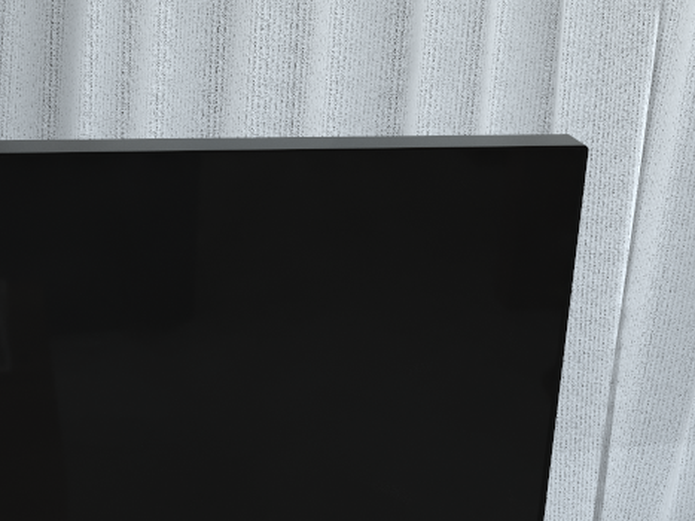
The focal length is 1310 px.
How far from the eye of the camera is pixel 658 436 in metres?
2.33

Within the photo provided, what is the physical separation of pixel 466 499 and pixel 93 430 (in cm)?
18

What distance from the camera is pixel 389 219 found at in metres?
0.56

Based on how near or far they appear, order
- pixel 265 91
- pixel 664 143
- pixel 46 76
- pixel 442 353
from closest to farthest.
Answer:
pixel 442 353, pixel 46 76, pixel 265 91, pixel 664 143

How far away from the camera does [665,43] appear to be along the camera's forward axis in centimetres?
206

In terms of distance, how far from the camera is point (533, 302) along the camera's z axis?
1.95 ft

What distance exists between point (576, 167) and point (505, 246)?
46mm

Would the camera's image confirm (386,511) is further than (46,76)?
No

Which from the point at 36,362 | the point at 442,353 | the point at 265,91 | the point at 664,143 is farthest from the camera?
the point at 664,143

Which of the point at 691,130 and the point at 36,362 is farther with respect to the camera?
the point at 691,130

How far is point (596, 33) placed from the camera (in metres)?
2.03

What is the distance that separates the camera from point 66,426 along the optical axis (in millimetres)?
552

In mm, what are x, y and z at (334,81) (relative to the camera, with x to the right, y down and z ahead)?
(-20, -272, 1981)

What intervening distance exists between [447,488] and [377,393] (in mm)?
63

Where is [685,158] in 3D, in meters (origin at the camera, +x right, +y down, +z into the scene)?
(0.56, -0.17, 2.19)

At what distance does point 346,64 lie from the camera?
6.46 ft

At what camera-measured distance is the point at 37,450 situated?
55cm

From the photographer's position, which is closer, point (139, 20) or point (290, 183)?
point (290, 183)

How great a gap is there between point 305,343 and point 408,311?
1.8 inches

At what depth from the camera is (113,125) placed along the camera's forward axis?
73.3 inches

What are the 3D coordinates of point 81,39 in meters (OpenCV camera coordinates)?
(-0.38, -0.31, 1.83)

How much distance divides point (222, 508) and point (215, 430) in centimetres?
4

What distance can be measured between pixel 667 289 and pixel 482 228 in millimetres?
1756
